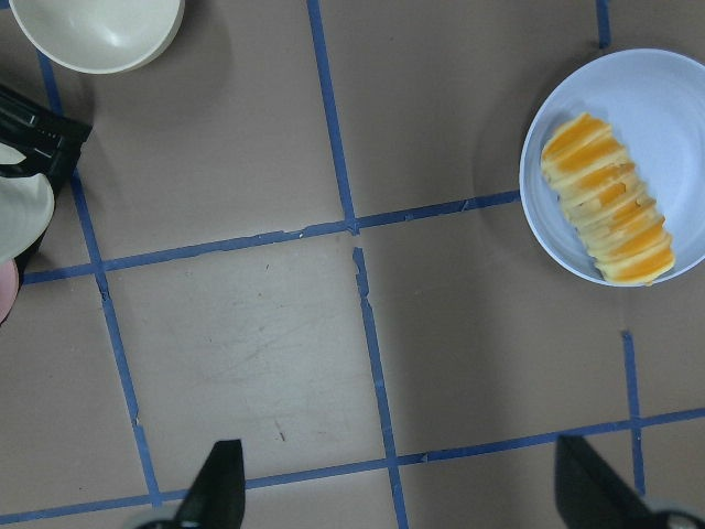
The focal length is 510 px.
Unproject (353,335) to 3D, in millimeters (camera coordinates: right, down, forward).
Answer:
(-2, 66, 487)

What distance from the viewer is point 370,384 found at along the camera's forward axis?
0.495m

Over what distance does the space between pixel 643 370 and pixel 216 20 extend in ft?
1.669

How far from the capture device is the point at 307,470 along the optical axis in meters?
0.510

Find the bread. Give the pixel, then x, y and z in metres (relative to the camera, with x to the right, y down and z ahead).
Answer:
(607, 198), at (0.205, -0.055, 0.416)

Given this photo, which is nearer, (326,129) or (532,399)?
(326,129)

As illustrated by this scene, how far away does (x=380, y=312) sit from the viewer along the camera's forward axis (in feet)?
1.586

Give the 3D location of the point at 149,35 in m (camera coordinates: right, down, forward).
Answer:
(-0.174, -0.195, 0.431)

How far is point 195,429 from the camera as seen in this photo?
50.4cm

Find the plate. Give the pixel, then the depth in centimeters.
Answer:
(678, 104), 44.5 centimeters

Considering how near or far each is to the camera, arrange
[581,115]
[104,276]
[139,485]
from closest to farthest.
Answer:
[581,115], [104,276], [139,485]

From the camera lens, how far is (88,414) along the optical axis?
502 millimetres

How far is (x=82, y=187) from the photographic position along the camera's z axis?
0.465 m

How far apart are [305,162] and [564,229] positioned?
24.3cm

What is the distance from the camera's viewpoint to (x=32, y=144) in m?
0.432

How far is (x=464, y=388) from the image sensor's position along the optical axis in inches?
19.49

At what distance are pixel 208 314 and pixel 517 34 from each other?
37.5 cm

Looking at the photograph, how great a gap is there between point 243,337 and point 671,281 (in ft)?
1.333

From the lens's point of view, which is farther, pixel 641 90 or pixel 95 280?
pixel 95 280
